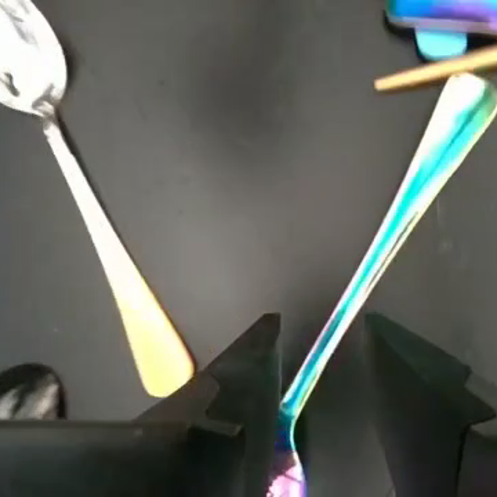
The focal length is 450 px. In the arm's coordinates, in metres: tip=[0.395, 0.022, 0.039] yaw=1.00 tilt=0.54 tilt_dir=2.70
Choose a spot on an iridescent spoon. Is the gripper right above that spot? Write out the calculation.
Iridescent spoon: at (465, 109)
Spot straight below the gripper: (319, 332)
Gap right in the picture ~ 0.054 m
Gap up in the picture ~ 0.077 m
Picture right, in the arm's axes = (cos(yaw), sin(yaw)) = (cos(1.00), sin(1.00)) = (0.540, 0.841)
Picture up, in the arm's axes = (-sin(yaw), cos(yaw)) = (-0.841, 0.540)
Move = gap right * picture right + gap up * picture up = 0.054 * (0.540, 0.841) + 0.077 * (-0.841, 0.540) = (-0.036, 0.087) m
New position = tip + move = (0.395, 0.022) + (-0.036, 0.087) = (0.359, 0.109) m
Distance to move = sqrt((-0.036)**2 + 0.087**2) = 0.094 m
Lined up (within 0.02 m)? 0.094 >= 0.02, so no
